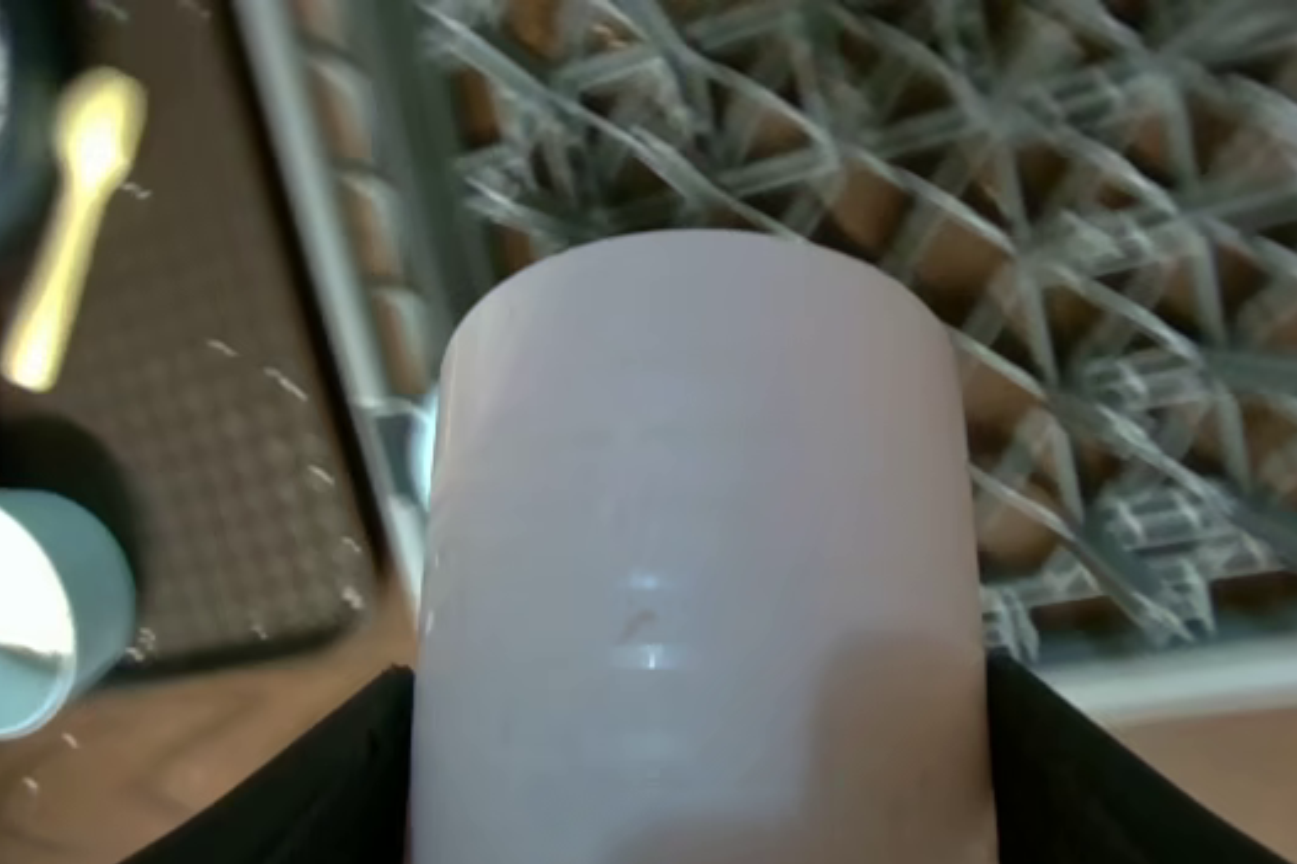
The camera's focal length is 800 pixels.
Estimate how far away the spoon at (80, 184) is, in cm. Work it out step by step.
True size ≈ 16.0 cm
Edges: (21, 384), (114, 70)
Apparent size = √((114 − 21)² + (384 − 70)²) = 327 px
Distance from the camera = focal length × true size ÷ apparent size = 800 × 16.0 ÷ 327 = 39.1 cm
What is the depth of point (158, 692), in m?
0.413
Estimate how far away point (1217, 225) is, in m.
0.264
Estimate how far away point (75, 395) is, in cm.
39.3
